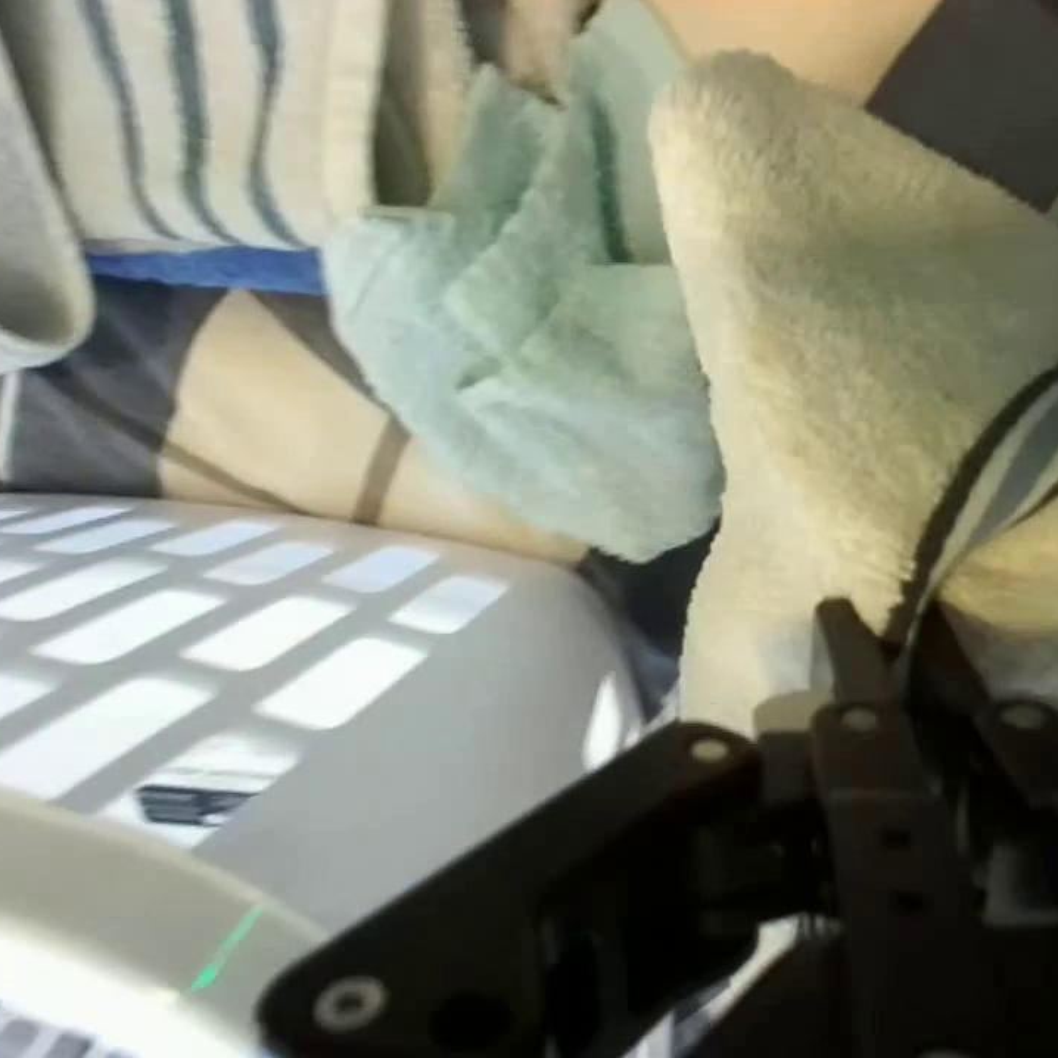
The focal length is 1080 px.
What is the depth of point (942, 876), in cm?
9.3
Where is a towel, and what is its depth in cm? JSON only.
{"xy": [506, 289], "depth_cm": 30.6}
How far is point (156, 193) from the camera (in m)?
0.322
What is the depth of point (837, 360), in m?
0.167
